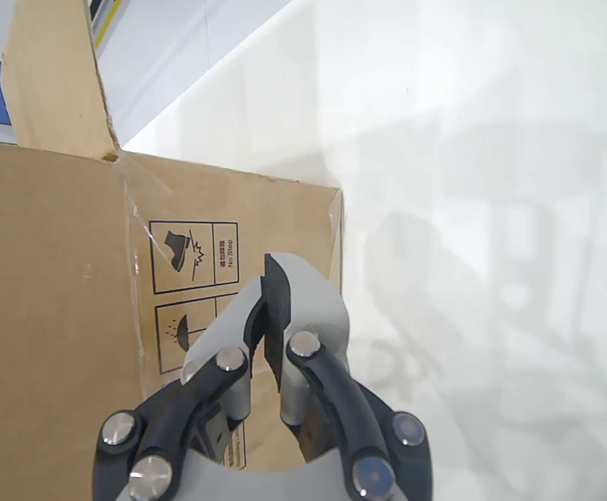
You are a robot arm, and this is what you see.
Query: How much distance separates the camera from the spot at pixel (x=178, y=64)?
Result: 64.0 inches
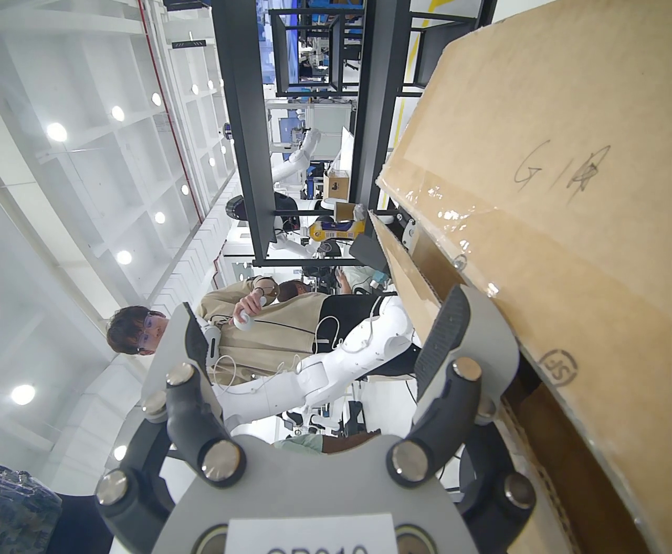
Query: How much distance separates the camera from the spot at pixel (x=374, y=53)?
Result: 25.3 inches
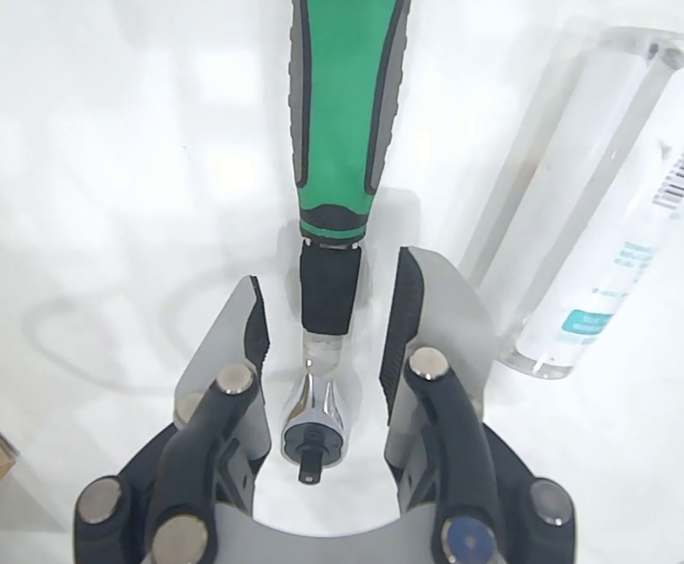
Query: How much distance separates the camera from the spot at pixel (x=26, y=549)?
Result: 11.1 inches
